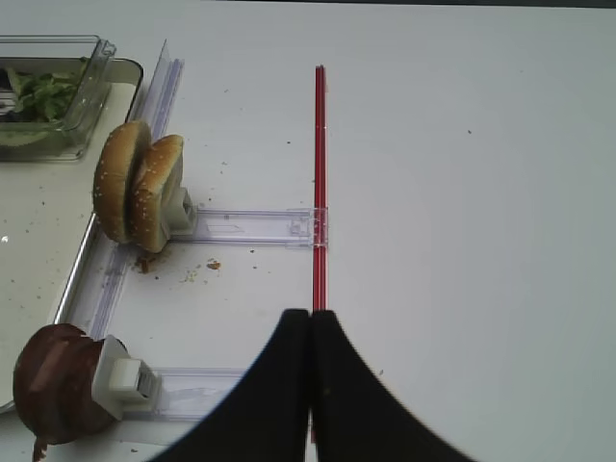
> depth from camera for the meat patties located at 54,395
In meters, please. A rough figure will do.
About 0.25 meters.
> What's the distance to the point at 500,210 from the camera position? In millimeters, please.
About 407 millimeters.
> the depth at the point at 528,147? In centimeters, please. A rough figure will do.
About 45 centimeters.
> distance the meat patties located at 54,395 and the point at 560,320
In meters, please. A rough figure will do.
About 0.33 meters.
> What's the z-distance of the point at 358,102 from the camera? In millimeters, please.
About 488 millimeters.
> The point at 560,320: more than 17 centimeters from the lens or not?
Yes.
